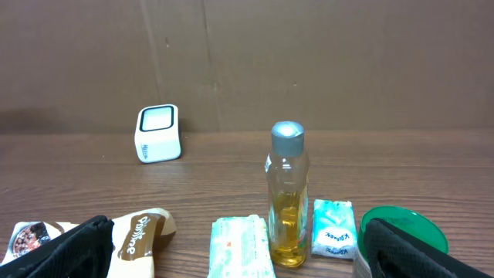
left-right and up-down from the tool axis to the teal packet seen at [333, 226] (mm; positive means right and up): +107, -153
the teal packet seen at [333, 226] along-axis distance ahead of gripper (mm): 160
